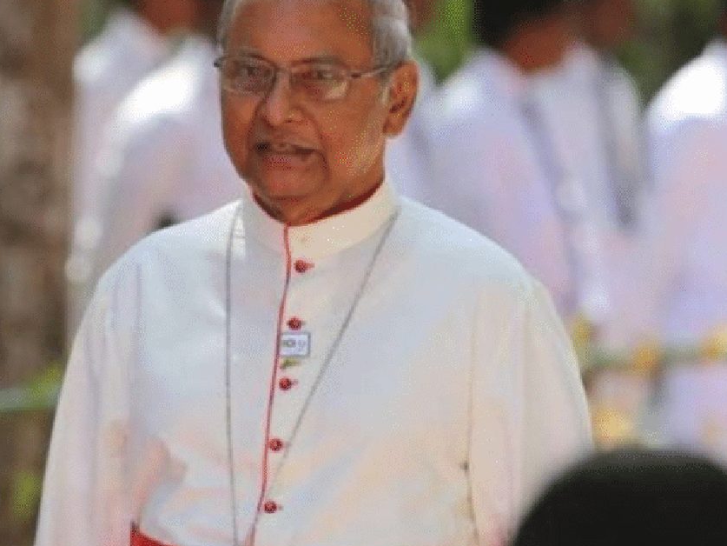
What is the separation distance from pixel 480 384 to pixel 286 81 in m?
0.57

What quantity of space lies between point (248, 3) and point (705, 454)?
2411mm

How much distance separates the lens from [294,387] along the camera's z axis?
217 inches

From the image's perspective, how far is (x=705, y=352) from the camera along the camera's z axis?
1213 centimetres

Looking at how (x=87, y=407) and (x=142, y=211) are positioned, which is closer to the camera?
(x=87, y=407)

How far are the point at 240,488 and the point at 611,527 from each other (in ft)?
7.81

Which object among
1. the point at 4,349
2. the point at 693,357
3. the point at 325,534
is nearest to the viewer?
the point at 325,534

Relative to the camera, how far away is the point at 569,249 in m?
12.6

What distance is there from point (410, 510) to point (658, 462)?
229cm

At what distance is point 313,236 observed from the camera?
5617 mm

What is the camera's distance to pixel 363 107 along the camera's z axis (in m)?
5.52

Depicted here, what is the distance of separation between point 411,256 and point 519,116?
23.4 feet

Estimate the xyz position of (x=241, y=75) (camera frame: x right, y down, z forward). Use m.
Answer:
(-0.20, -0.32, 5.51)

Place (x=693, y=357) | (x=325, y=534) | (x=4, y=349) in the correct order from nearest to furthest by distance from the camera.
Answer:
1. (x=325, y=534)
2. (x=4, y=349)
3. (x=693, y=357)

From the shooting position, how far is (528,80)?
13.0m

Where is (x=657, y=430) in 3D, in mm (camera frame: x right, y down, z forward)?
(1191, 640, 13999)

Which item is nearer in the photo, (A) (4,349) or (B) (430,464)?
(B) (430,464)

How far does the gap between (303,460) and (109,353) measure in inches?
16.0

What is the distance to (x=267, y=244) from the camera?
5.69 m

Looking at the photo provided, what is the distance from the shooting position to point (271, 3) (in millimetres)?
5488

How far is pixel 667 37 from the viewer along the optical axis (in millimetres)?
23884

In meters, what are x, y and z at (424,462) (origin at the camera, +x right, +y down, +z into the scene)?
(0.10, 0.30, 5.42)

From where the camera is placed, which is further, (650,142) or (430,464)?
(650,142)
